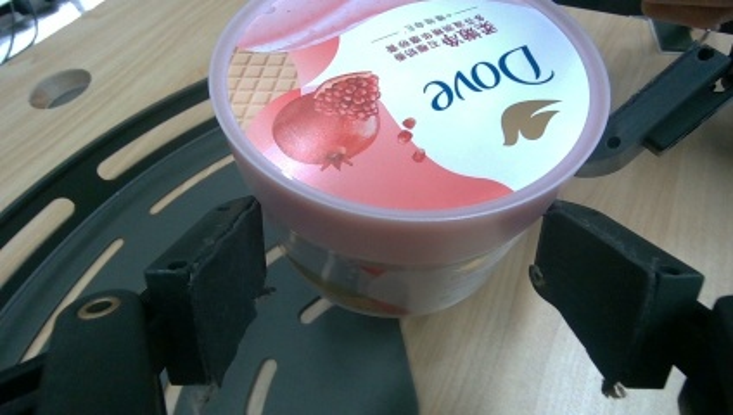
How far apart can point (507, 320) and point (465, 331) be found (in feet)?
0.066

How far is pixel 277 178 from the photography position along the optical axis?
70mm

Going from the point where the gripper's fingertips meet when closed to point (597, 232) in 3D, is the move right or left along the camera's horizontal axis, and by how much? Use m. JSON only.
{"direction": "right", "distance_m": 0.032}

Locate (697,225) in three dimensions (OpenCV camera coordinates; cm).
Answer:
(17.0, 0.9, 19.2)

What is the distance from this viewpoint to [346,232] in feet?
0.231

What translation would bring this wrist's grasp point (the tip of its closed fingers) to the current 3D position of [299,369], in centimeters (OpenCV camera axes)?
(-4.0, 6.6, 5.6)

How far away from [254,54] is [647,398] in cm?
18.9

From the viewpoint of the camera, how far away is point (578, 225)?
0.071 meters

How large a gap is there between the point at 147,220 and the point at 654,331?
0.790ft

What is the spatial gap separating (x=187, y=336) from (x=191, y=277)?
0.012 meters

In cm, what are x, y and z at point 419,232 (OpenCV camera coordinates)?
(0.9, 0.4, 6.6)

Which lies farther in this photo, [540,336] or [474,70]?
[540,336]

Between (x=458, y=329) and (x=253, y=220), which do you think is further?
(x=458, y=329)

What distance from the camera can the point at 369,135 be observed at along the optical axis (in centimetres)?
7.4

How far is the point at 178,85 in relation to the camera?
295mm

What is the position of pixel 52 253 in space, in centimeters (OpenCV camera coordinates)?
(-17.8, 2.6, 21.1)

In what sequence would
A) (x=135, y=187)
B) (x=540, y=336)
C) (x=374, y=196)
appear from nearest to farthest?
(x=374, y=196)
(x=540, y=336)
(x=135, y=187)

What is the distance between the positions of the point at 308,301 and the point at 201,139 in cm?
14.0

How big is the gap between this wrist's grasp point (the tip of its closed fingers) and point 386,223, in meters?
0.049

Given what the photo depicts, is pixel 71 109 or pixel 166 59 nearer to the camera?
pixel 71 109

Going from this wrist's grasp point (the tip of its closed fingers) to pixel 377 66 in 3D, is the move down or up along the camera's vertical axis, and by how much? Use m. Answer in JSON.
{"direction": "up", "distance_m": 0.039}

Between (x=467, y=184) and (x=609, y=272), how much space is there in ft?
0.092

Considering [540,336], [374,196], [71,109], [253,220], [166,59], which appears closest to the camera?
[374,196]

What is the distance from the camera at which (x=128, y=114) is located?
0.282 meters

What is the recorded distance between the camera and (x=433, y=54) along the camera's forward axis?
8.5cm

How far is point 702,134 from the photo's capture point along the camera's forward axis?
223mm

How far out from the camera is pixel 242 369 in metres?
0.172
